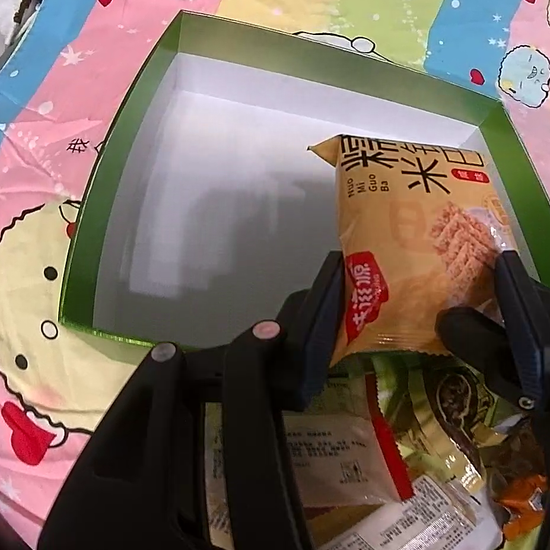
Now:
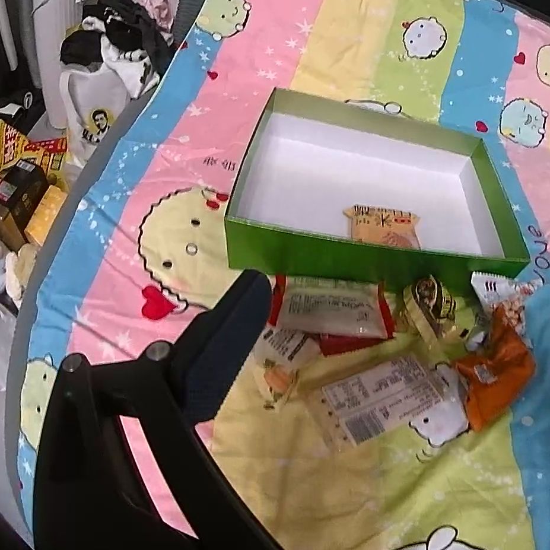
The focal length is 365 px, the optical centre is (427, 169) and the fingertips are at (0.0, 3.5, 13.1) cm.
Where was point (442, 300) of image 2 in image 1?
[478, 404]
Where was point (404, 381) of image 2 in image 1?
[422, 520]
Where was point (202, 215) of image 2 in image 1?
[59, 256]
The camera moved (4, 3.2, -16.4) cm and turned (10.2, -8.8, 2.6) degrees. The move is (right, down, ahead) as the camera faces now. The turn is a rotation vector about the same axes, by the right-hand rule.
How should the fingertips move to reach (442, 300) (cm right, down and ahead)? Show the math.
Same point in image 1: (478, 404)
Lens distortion: too large to triangulate
Depth by eye ≈ 28.8 cm
Right of the camera ≈ 1.3 cm
Down from the camera ≈ 10.8 cm
From the fingertips = (right, down, depth) - fingertips = (1.3, 10.8, 28.8) - (0.0, 3.5, 13.1) = (1.3, 7.3, 15.7) cm
Would the fingertips close on that exact spot? no
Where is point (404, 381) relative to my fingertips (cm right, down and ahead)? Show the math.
Same point in image 1: (422, 520)
Lens distortion: too large to triangulate
Depth by eye ≈ 24.9 cm
Right of the camera ≈ -1.8 cm
Down from the camera ≈ 16.5 cm
From the fingertips = (right, down, depth) - fingertips = (-1.8, 16.5, 24.9) - (0.0, 3.5, 13.1) = (-1.8, 13.0, 11.8) cm
Would the fingertips close on that exact spot? no
